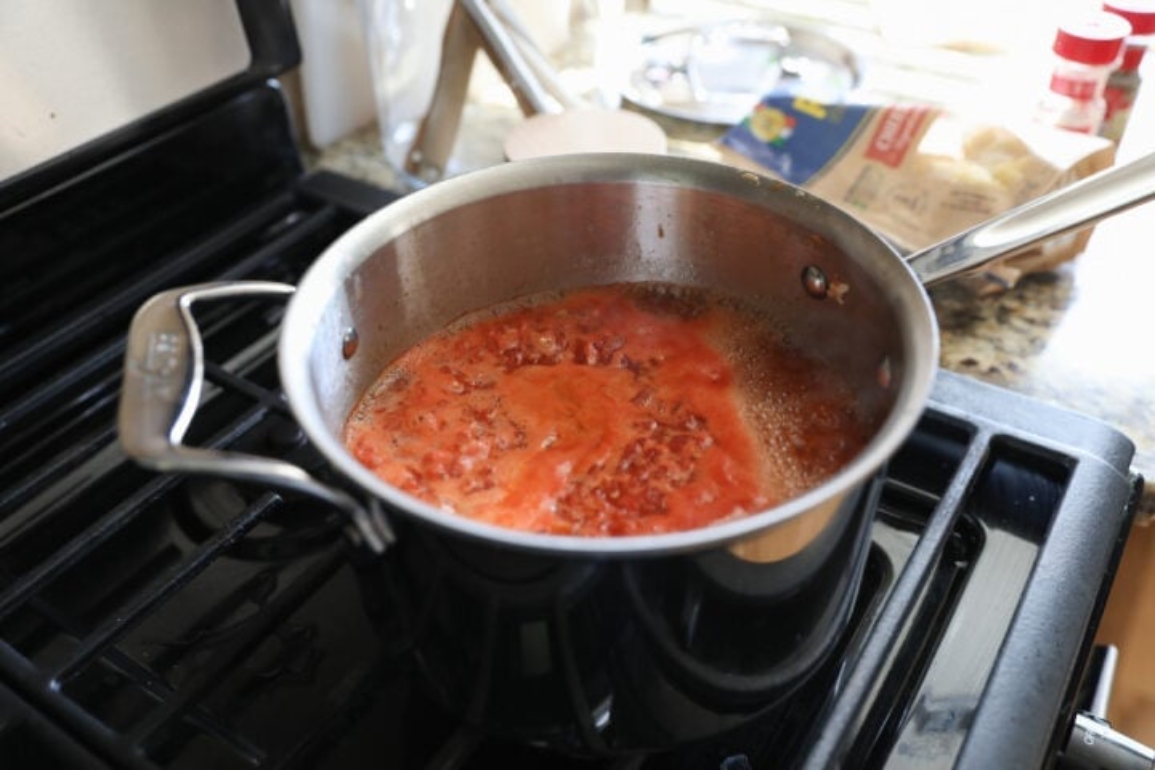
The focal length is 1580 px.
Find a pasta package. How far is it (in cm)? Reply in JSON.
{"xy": [918, 170], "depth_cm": 90.9}
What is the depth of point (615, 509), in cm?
69.1
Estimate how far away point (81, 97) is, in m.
0.85
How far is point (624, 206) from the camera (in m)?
0.78
